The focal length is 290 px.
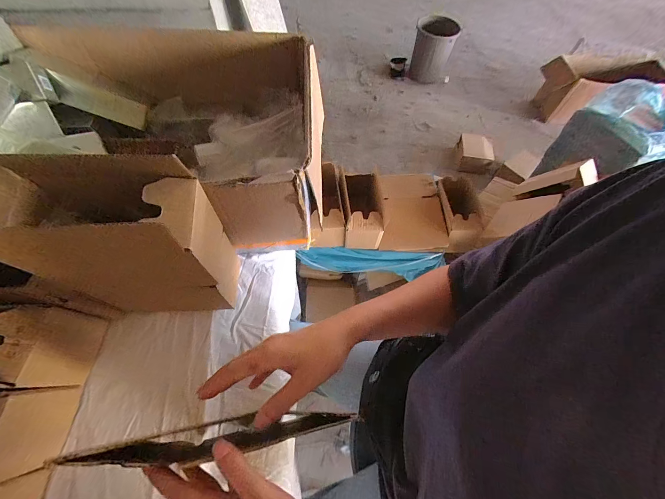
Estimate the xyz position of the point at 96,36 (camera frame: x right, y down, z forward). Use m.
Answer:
(-0.427, -0.386, 0.516)

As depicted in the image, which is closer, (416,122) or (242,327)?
(242,327)

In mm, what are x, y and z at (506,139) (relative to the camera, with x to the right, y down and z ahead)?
(946, -601, 1553)

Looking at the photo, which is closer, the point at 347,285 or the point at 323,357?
the point at 323,357

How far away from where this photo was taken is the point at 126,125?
55.4 centimetres

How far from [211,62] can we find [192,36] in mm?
45

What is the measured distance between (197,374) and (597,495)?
46.0cm

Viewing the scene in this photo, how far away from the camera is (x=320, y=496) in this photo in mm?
517

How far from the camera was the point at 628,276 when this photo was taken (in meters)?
0.17

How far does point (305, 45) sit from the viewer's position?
1.650 feet

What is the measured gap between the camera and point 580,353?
0.17 metres

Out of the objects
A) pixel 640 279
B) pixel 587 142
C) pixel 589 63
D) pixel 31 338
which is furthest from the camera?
pixel 589 63

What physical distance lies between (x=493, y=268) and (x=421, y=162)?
4.625 feet

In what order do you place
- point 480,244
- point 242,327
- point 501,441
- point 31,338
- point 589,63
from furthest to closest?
point 589,63 > point 480,244 > point 242,327 > point 31,338 > point 501,441

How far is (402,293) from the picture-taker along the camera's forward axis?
1.123ft

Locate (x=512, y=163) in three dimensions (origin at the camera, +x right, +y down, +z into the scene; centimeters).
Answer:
(92.7, -44.4, 146.8)

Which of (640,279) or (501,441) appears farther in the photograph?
(501,441)

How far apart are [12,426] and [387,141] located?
1.60 meters

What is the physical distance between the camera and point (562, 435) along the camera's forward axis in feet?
0.54

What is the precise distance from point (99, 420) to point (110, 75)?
61.0 cm

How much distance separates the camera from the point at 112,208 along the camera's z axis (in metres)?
0.34

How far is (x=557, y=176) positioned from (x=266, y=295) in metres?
0.88

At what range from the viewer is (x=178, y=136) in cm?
59.3
